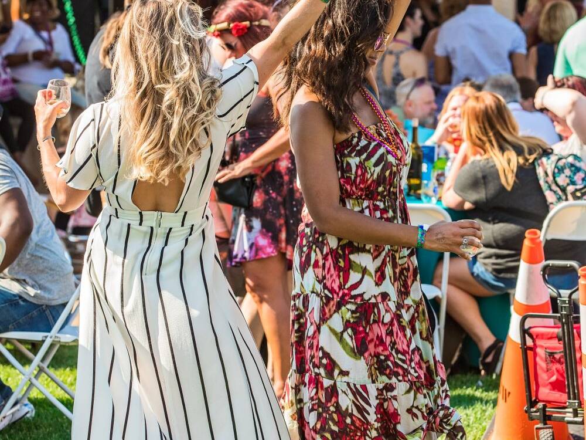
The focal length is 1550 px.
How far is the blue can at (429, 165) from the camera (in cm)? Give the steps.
Opposite edges: (428, 145), (429, 181)
True size ≈ 22.9 cm
Apparent size = sqrt((429 - 428)^2 + (181 - 145)^2) = 36 px
Depth = focal length * true size / apparent size = 1550 * 22.9 / 36 = 986.0 cm
